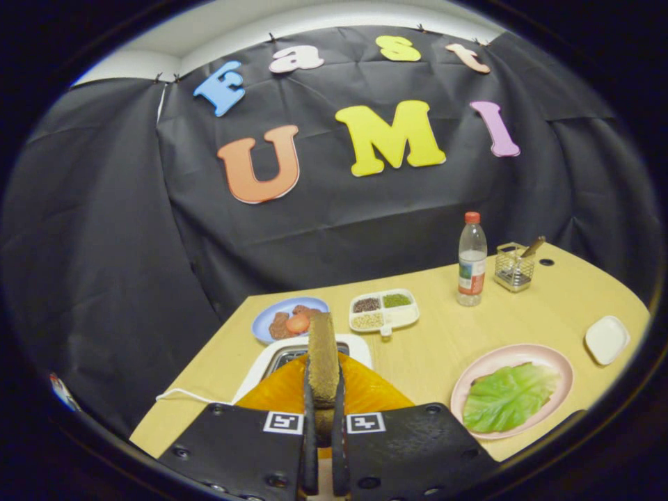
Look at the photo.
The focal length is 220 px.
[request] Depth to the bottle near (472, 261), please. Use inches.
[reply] 16.2 inches
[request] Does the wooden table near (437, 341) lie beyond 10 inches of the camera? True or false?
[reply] true
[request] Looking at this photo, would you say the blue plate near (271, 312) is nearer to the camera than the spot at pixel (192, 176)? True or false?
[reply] true
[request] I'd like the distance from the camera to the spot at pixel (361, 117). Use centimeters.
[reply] 68.7 centimeters
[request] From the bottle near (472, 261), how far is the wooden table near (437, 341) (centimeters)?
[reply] 20.4 centimeters
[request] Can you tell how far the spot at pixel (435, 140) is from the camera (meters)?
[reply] 0.691 meters
